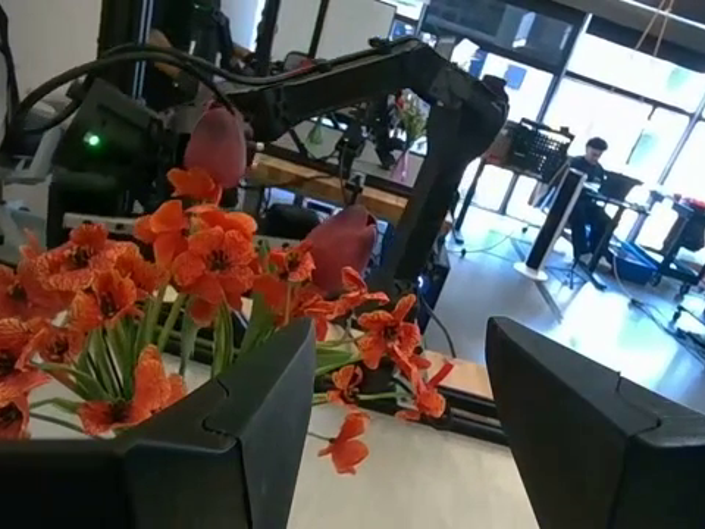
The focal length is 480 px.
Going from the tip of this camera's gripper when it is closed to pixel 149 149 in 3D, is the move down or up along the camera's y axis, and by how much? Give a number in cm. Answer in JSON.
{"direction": "up", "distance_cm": 11.3}

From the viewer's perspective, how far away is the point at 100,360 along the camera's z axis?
191mm

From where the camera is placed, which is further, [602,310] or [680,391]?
[602,310]

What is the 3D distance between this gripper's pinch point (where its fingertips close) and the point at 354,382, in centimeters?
14.8

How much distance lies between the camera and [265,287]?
0.724 ft

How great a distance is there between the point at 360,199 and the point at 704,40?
4191 millimetres

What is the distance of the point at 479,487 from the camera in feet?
1.797

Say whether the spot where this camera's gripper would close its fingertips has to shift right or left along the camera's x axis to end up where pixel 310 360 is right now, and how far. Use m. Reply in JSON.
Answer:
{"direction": "left", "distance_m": 0.022}

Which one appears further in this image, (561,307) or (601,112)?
(601,112)

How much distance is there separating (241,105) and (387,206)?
1148 millimetres

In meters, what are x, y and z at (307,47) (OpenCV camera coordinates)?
(-0.235, -1.146, 2.513)

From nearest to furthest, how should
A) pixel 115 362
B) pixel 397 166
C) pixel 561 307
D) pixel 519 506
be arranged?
1. pixel 115 362
2. pixel 519 506
3. pixel 397 166
4. pixel 561 307

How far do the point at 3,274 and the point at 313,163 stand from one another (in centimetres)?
147.6

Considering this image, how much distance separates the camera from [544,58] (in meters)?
4.212

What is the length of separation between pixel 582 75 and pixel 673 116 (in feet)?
2.951

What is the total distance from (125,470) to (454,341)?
258.5cm

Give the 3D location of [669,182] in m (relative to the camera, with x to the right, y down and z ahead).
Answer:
(2.947, -0.759, 4.301)

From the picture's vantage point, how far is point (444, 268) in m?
2.225

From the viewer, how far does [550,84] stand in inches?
167.87

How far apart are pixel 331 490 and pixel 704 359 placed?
3680 millimetres

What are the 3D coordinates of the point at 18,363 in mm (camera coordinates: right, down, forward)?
(-104, 31, 151)

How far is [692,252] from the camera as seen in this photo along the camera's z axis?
4168 millimetres

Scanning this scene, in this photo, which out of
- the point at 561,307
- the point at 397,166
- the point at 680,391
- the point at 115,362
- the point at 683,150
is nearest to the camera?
the point at 115,362

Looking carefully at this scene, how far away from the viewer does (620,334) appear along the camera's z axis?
127.75 inches

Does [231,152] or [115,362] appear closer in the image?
[115,362]

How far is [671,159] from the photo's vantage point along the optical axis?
4241 millimetres

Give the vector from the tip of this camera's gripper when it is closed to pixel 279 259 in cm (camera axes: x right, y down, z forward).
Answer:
(-4.8, -2.0, 11.3)
